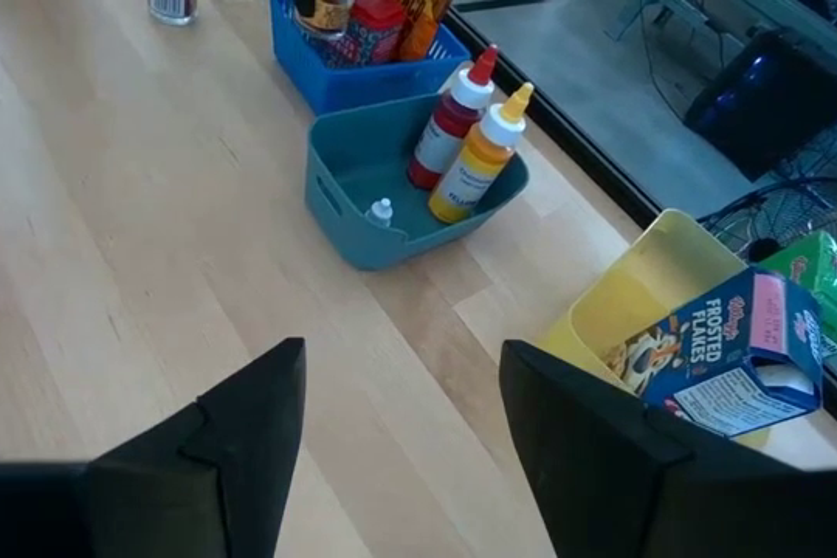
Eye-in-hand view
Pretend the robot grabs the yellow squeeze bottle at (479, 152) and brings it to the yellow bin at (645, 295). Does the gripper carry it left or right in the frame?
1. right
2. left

1

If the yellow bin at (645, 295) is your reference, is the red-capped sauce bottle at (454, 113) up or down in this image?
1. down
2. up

2

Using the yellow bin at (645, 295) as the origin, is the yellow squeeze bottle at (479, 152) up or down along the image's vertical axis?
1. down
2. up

2

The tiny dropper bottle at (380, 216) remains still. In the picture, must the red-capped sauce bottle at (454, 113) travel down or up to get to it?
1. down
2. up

1

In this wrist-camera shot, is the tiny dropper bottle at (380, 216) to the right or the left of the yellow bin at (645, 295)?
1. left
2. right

1

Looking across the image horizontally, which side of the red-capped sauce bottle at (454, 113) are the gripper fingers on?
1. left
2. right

1

